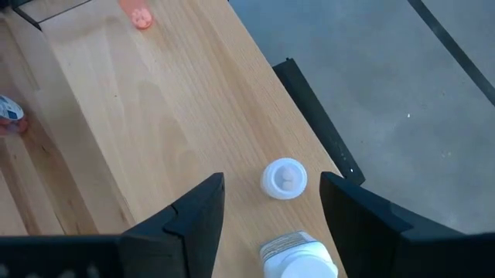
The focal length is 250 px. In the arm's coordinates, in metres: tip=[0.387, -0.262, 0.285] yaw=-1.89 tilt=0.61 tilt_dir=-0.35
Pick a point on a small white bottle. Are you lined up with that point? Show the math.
Small white bottle: pixel (285, 177)
Where the gripper would land if lowered straight down: (260, 195)
Offset right in the picture ~ 0.016 m
Offset up in the picture ~ 0.009 m
Picture right, in the arm's axes = (cos(yaw), sin(yaw)) = (cos(-1.89), sin(-1.89)) = (-0.314, -0.949)
Picture up, in the arm's axes = (-sin(yaw), cos(yaw)) = (0.949, -0.314)
Move = offset right * picture right + offset up * picture up = 0.016 * (-0.314, -0.949) + 0.009 * (0.949, -0.314) = (0.004, -0.018) m
Target = tip + move = (0.387, -0.262) + (0.004, -0.018) = (0.391, -0.280) m
Length of the move = sqrt(0.004**2 + (-0.018)**2) = 0.018 m
Lined up (within 0.02 m)? 0.018 < 0.02, so yes
